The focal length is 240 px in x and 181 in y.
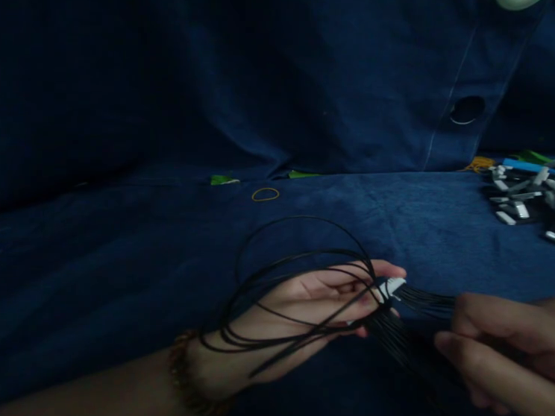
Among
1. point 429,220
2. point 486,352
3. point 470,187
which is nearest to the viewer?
point 486,352

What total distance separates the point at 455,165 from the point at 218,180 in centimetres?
42.3

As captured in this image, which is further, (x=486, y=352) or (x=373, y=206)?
(x=373, y=206)

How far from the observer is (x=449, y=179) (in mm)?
349

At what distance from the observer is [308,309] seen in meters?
0.141

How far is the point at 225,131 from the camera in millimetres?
430

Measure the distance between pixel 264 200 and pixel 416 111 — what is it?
29.6cm

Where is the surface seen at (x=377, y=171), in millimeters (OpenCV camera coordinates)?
(174, -88, 389)

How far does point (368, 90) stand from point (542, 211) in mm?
318

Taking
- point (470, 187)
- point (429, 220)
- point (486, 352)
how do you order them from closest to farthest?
point (486, 352) < point (429, 220) < point (470, 187)

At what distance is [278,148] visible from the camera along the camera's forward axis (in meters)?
0.414

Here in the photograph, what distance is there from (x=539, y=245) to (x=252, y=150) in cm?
44.8

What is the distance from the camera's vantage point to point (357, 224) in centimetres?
30.0

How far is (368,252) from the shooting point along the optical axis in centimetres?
25.5

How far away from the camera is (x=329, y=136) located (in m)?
0.362

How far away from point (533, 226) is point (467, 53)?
1.023 ft

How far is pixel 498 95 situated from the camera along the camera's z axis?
272 millimetres

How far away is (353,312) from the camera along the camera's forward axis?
0.443 ft

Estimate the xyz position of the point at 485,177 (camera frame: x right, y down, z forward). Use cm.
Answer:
(36.2, -7.2, 34.1)

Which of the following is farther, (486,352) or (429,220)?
(429,220)

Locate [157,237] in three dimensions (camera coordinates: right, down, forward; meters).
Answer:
(-0.145, 0.050, 0.350)

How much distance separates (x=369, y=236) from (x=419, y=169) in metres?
0.210

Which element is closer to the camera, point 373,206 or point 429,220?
point 429,220
